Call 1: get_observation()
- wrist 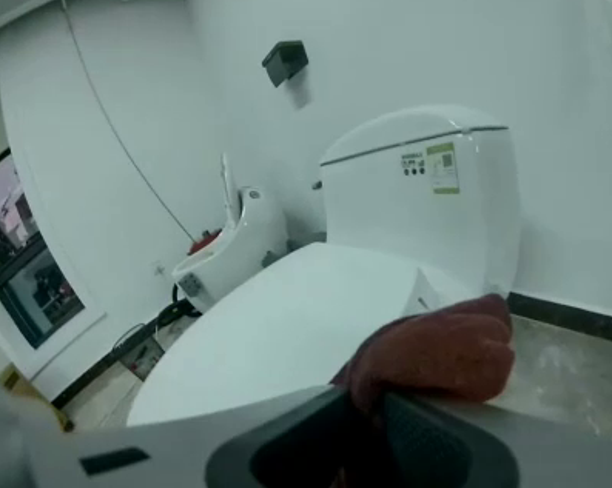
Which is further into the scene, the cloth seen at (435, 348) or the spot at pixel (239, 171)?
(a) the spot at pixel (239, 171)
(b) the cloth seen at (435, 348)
(a) the spot at pixel (239, 171)
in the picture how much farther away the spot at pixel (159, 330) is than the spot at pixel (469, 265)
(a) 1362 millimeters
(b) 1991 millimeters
(a) 1362 millimeters
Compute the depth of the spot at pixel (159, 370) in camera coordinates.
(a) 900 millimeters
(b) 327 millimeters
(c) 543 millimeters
(b) 327 millimeters
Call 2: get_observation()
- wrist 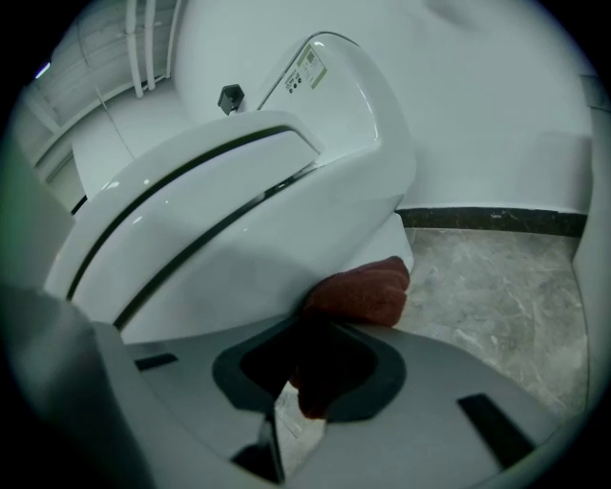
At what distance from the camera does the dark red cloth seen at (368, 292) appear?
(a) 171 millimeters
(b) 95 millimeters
(b) 95 millimeters
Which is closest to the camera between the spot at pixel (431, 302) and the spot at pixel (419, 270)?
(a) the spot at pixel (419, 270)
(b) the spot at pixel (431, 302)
(b) the spot at pixel (431, 302)
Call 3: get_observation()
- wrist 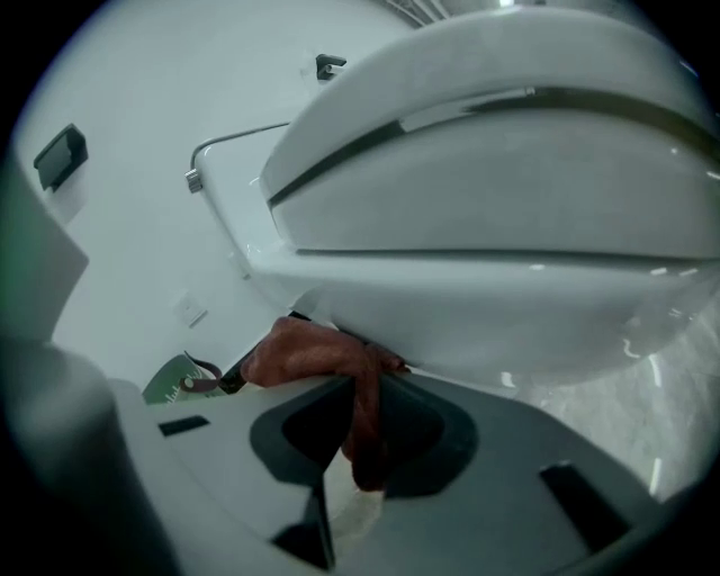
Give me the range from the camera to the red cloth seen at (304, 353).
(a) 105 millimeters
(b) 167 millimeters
(a) 105 millimeters
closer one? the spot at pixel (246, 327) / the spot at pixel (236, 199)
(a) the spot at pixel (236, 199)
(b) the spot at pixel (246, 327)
(a) the spot at pixel (236, 199)
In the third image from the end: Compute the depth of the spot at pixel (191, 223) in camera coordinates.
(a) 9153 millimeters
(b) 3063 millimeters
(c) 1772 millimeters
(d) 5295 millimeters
(c) 1772 millimeters
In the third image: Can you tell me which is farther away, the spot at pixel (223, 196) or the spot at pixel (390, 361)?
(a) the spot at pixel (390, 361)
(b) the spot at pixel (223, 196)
(b) the spot at pixel (223, 196)
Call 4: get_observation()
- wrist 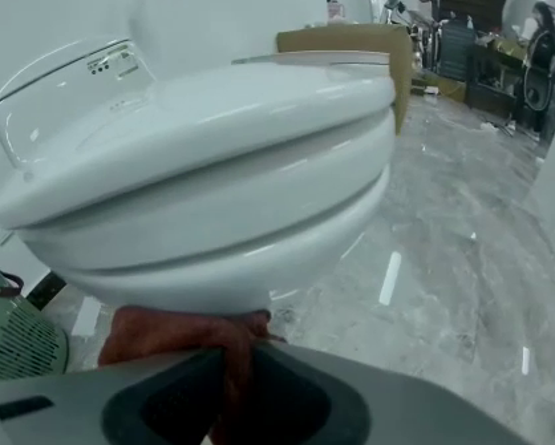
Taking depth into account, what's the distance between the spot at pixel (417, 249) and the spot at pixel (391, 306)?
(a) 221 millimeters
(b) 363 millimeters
(a) 221 millimeters
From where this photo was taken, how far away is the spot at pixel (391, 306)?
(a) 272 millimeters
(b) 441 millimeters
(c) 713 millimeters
(b) 441 millimeters
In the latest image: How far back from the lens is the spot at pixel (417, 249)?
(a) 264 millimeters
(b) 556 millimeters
(b) 556 millimeters
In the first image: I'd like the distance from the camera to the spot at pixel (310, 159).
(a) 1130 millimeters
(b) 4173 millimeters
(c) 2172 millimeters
(a) 1130 millimeters
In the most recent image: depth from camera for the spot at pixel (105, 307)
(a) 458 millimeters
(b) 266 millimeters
(a) 458 millimeters
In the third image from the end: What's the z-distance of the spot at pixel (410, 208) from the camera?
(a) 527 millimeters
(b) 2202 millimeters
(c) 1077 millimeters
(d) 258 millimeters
(a) 527 millimeters
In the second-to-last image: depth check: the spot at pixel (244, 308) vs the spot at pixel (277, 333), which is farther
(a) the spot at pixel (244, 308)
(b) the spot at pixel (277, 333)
(a) the spot at pixel (244, 308)
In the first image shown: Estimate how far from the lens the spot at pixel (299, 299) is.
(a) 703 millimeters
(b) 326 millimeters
(b) 326 millimeters
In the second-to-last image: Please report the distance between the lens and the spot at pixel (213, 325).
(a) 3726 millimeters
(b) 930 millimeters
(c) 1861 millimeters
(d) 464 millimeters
(d) 464 millimeters
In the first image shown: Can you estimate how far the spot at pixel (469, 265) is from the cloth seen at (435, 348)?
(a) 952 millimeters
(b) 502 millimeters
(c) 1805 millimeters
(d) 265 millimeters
(d) 265 millimeters
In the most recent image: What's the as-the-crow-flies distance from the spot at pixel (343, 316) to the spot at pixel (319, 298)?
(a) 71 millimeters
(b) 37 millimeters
(a) 71 millimeters
